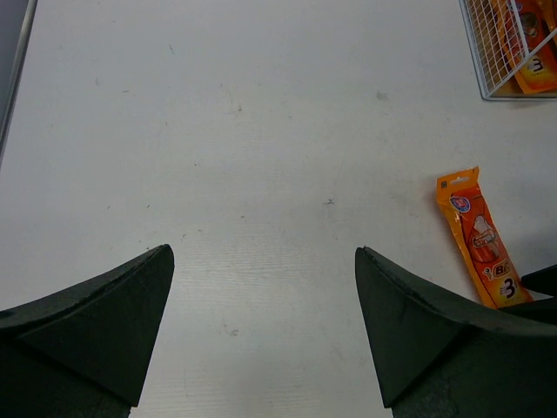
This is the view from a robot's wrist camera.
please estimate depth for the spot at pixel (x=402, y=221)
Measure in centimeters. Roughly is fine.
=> about 41 centimeters
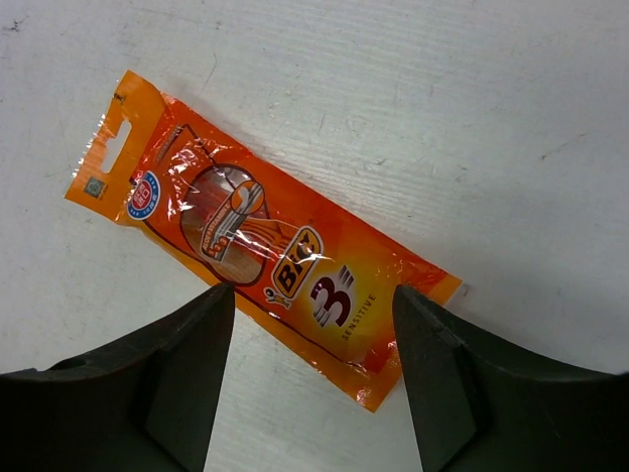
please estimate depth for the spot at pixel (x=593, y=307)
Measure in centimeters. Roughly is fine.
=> about 17 centimeters
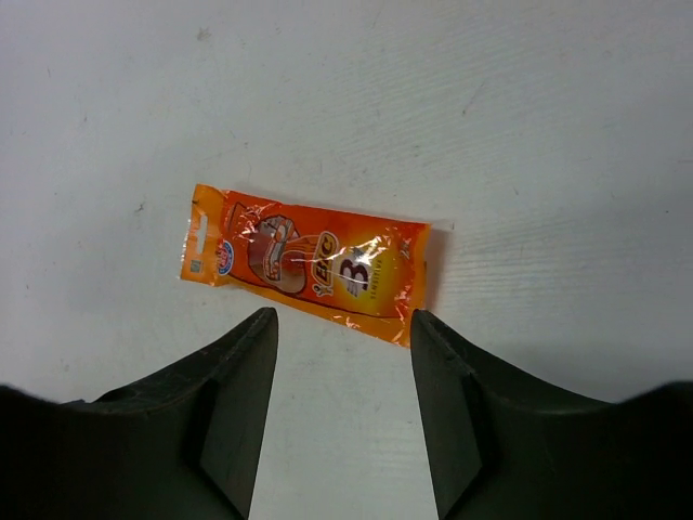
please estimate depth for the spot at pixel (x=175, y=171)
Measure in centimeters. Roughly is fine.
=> about 38 centimeters
